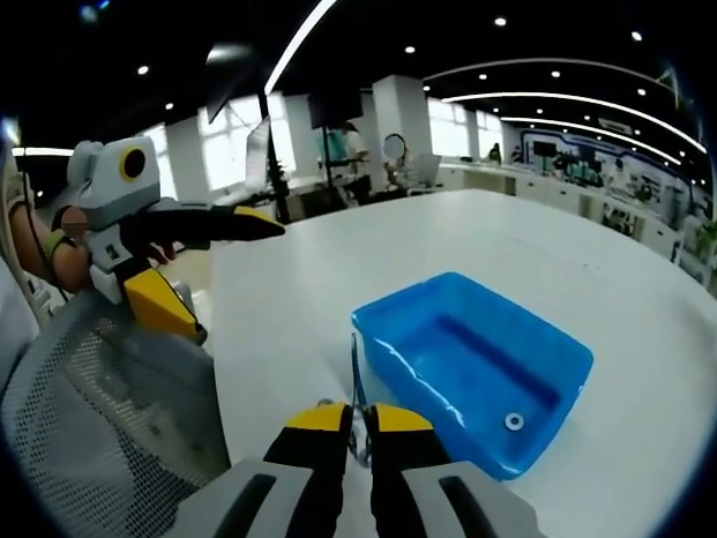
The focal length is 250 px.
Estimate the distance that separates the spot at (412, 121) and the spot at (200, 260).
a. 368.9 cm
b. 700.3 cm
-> a
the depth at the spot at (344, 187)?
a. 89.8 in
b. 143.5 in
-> a
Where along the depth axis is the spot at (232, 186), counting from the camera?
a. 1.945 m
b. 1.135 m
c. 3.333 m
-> c
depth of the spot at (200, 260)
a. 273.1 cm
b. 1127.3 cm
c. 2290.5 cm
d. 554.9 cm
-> a
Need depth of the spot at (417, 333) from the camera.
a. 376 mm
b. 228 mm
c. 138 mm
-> b
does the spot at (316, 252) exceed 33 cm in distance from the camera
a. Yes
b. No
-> a
